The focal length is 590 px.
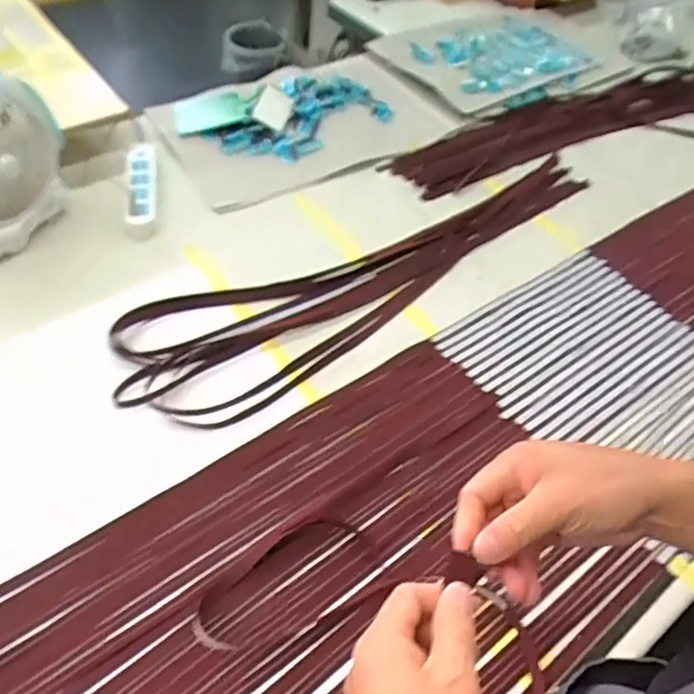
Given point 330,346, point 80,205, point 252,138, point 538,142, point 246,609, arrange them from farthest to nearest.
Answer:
point 538,142, point 252,138, point 80,205, point 330,346, point 246,609

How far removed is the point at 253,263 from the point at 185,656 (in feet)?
2.281

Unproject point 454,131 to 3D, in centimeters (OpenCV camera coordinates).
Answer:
(23.7, -47.4, 129.8)

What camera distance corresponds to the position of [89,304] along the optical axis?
1063mm

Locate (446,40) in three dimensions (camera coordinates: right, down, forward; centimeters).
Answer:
(25.6, -78.6, 151.4)

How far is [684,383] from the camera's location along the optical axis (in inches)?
34.60

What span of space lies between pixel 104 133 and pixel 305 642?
1.021 meters

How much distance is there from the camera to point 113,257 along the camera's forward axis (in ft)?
3.375

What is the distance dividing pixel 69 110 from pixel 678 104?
152.4cm

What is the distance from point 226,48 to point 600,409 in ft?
6.628

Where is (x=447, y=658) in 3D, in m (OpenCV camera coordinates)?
(0.047, 0.146, 0.277)

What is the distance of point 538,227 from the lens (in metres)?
1.109

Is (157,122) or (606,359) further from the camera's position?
(157,122)

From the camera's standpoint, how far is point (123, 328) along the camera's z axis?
0.864 m

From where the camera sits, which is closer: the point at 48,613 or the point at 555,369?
the point at 48,613

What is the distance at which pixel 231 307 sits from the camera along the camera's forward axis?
2.980 feet

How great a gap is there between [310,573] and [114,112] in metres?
0.971

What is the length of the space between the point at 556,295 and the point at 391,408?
1.287 ft

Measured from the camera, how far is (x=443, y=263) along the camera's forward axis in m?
1.071

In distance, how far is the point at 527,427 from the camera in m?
0.815

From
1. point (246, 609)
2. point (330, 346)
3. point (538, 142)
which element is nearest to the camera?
point (246, 609)

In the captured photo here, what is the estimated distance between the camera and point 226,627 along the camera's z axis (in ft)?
2.015

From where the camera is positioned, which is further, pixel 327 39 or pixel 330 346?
pixel 327 39
